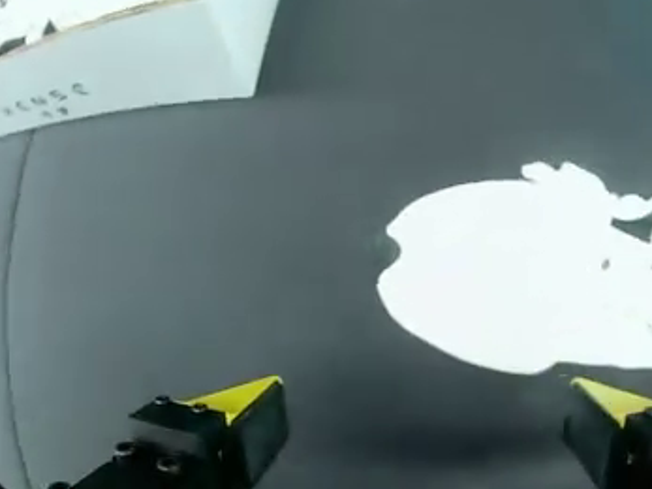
**From where the camera sits, does pixel (x=170, y=236) lie nearer than the shoe at pixel (x=577, y=275)? True or false?**
false

**In this picture, how far from the camera is pixel (x=156, y=38)?**
approx. 0.196 meters

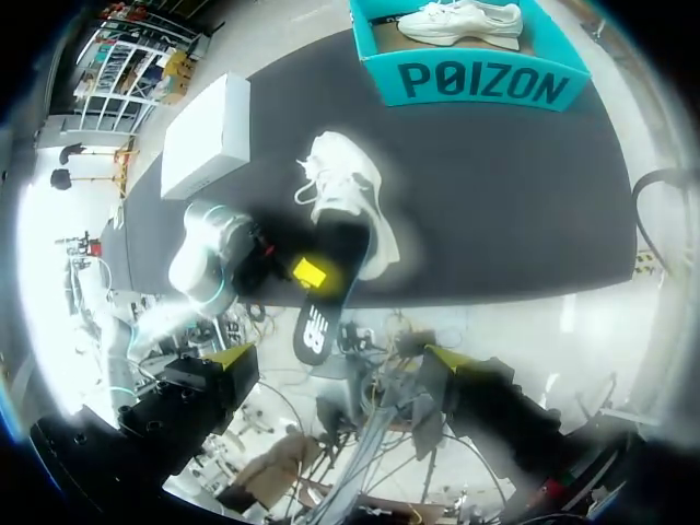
**From where the camera sits, does the shoe at pixel (x=350, y=191) lie nearer than the insole at pixel (x=319, y=299)? True or false?**
false

**In this picture, how far from the camera is pixel (x=407, y=142)?**
approx. 0.379 meters

